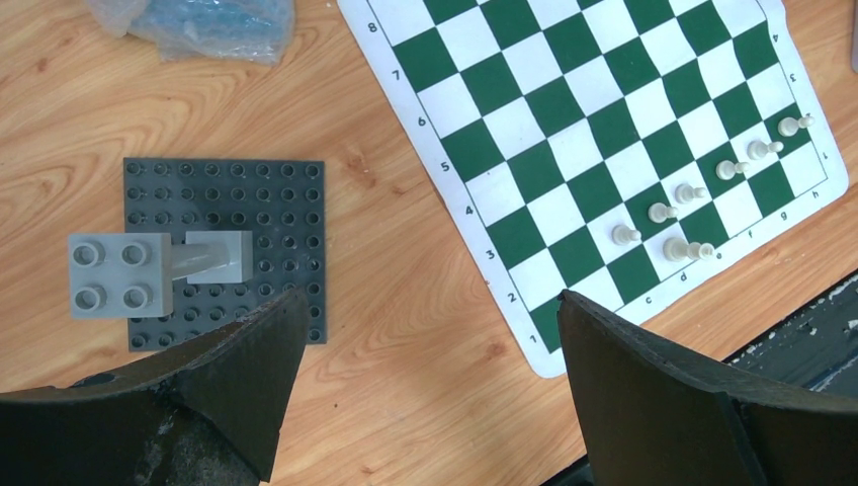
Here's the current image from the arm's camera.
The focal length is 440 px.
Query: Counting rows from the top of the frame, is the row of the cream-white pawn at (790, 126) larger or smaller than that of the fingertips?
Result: smaller
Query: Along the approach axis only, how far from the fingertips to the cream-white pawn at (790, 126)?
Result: approximately 23.0 cm
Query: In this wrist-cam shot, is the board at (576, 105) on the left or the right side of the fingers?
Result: right
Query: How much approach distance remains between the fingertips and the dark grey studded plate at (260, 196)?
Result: approximately 13.1 cm
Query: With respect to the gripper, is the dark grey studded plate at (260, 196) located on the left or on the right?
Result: left
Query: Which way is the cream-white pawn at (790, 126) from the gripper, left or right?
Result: right
